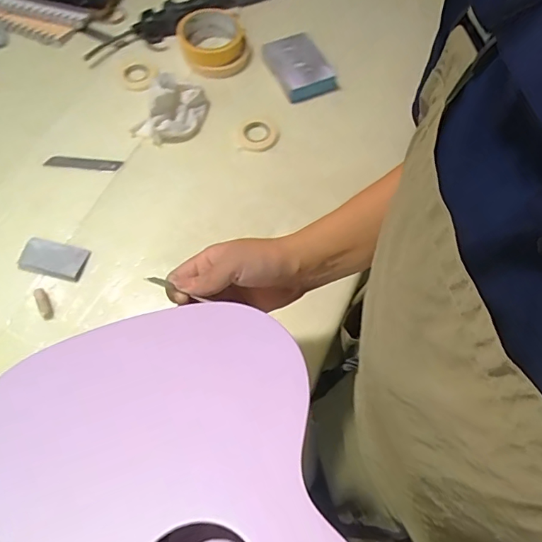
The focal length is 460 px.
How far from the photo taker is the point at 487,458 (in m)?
0.182

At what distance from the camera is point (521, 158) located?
19.0 cm

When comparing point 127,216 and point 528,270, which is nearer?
point 528,270

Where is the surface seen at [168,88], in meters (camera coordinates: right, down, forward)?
(-0.131, -0.231, 0.591)

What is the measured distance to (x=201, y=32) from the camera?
26.22 inches

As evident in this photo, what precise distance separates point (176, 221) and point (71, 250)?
127 millimetres

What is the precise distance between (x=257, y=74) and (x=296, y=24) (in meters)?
0.125

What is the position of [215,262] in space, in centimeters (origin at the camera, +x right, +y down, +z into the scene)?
(-4.5, -0.7, 37.4)

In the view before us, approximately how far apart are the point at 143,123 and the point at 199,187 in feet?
0.428

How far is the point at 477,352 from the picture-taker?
0.604ft

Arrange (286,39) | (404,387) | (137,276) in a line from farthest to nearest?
(286,39) > (137,276) > (404,387)

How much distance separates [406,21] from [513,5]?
659 mm

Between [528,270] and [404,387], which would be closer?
[528,270]

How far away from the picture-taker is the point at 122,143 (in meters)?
0.614

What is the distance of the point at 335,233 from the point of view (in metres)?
0.380

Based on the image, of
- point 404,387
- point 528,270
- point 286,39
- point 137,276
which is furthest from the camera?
point 286,39

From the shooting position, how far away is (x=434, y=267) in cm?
20.7

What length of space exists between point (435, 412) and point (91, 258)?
44.1cm

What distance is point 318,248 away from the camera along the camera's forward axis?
0.377 meters

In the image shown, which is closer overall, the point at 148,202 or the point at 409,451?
the point at 409,451

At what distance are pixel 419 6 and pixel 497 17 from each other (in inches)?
26.54

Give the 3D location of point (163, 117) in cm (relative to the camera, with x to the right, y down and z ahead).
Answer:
(-13.9, -19.7, 59.8)

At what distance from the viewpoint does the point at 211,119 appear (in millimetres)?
629
